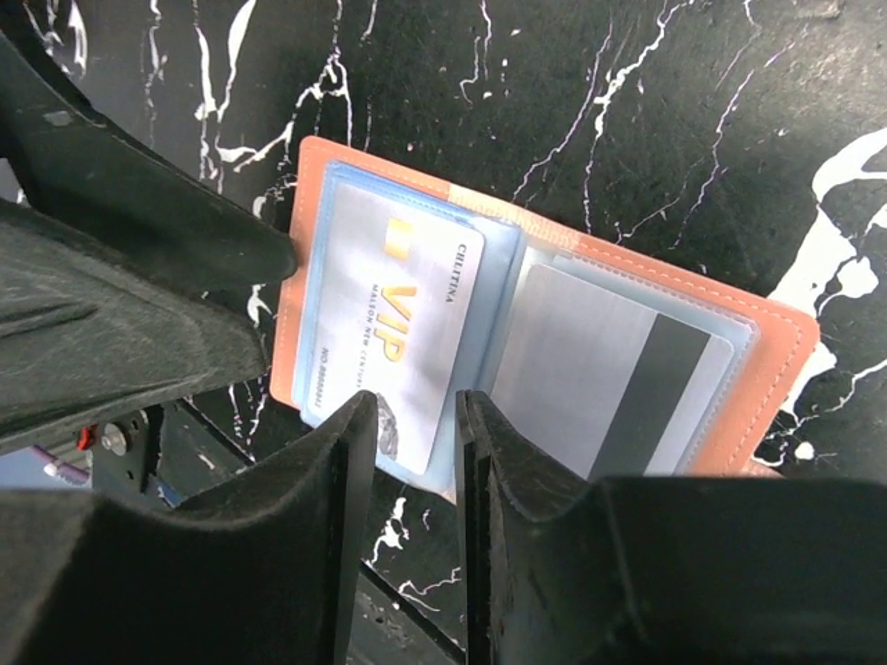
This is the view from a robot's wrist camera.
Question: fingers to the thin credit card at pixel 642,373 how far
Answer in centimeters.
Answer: roughly 6.0 cm

